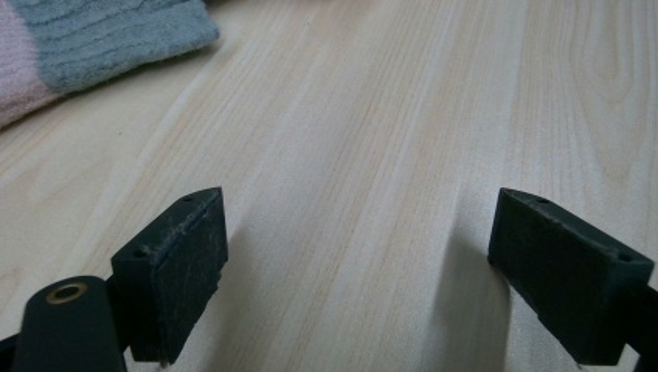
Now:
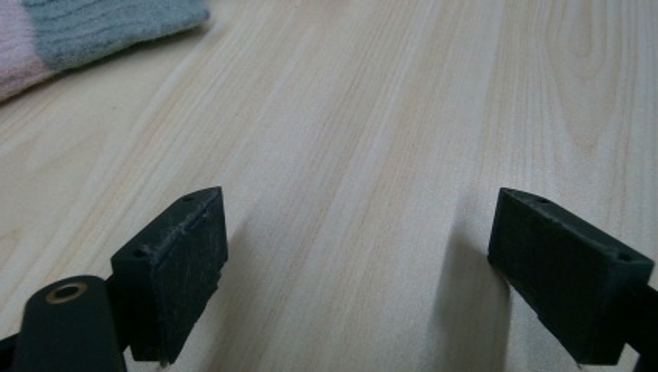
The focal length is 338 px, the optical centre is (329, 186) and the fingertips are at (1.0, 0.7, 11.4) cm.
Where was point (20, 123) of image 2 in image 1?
[22, 150]
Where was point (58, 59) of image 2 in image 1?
[62, 83]
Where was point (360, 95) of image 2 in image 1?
[378, 120]
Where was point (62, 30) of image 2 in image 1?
[66, 51]
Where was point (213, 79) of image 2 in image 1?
[223, 103]
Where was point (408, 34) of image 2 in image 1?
[426, 54]
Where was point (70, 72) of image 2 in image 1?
[74, 94]
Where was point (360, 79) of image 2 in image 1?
[377, 103]
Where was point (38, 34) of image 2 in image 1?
[41, 57]
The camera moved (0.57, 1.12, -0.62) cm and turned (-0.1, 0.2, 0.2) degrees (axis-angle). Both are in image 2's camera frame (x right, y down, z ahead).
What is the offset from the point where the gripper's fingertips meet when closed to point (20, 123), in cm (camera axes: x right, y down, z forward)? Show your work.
Match in image 1: (22, 150)
Lens distortion: small
With the camera's turn undone = (22, 150) rotated by (0.1, -0.2, -0.2) degrees = (20, 150)
Parallax in y = 150 - 123 = 27 px
Pixels from centre = 150 - 186 = -36 px
Depth = (focal length · move down - pixels from centre · move ahead) / parallax = (338 · 1.12 - (-36) · (-0.62)) / 27 = (378.56 - 22.32) / 27 = 356.24 / 27 = 13.2 cm
Right of the camera = (x - centre x) · depth / focal length = (20 - 329) · 13.2 / 338 = -12.1 cm
Down from the camera = (y - centre y) · depth / focal length = (123 - 186) · 13.2 / 338 = -2.5 cm
From the fingertips = (right, down, depth) - fingertips = (-12.1, -2.5, 13.2) - (1.0, 0.7, 11.4) = (-13.1, -3.2, 1.8) cm
Would the fingertips close on that exact spot? no
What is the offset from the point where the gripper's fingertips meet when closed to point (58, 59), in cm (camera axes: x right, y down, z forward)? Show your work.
Match in image 1: (62, 83)
Lens distortion: small
With the camera's turn undone = (62, 83) rotated by (0.1, -0.2, -0.2) degrees = (60, 83)
Parallax in y = 83 - 59 = 24 px
Pixels from centre = 83 - 186 = -103 px
Depth = (focal length · move down - pixels from centre · move ahead) / parallax = (338 · 1.12 - (-103) · (-0.62)) / 24 = (378.56 - 63.86) / 24 = 314.7 / 24 = 13.1 cm
Right of the camera = (x - centre x) · depth / focal length = (58 - 329) · 13.1 / 338 = -10.5 cm
Down from the camera = (y - centre y) · depth / focal length = (59 - 186) · 13.1 / 338 = -4.9 cm
From the fingertips = (right, down, depth) - fingertips = (-10.5, -4.9, 13.1) - (1.0, 0.7, 11.4) = (-11.5, -5.6, 1.7) cm
Would the fingertips close on that exact spot? no
